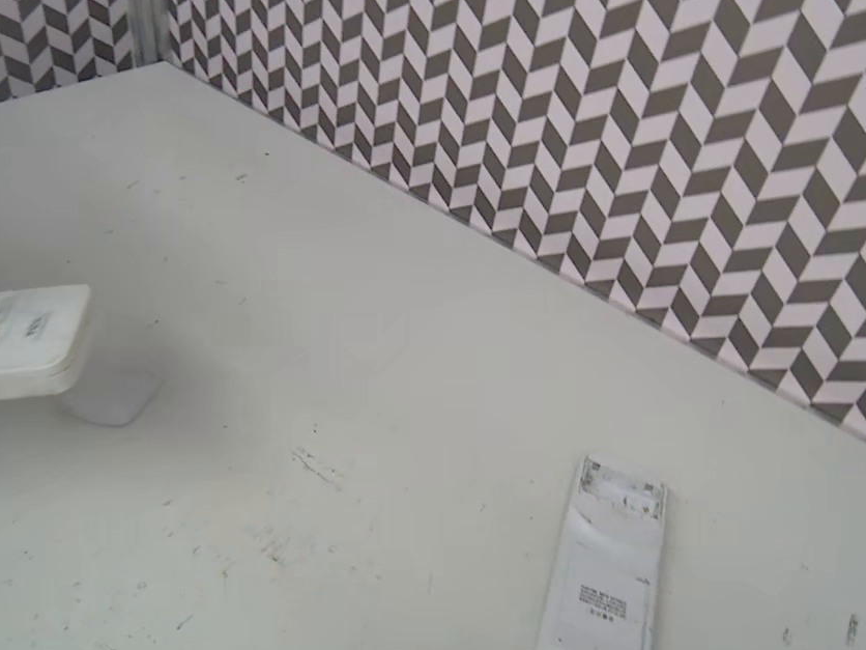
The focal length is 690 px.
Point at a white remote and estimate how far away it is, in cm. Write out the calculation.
Pixel: (596, 639)
Endpoints: (552, 576), (655, 600)
Apparent size = √((655 − 552)² + (600 − 576)²) = 106 px
Actual size ≈ 5.3 cm
Depth = focal length × actual size ÷ apparent size = 690 × 5.3 ÷ 106 = 34.5 cm
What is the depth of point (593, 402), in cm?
48.6
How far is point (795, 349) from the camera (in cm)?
50.5
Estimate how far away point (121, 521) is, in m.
0.364
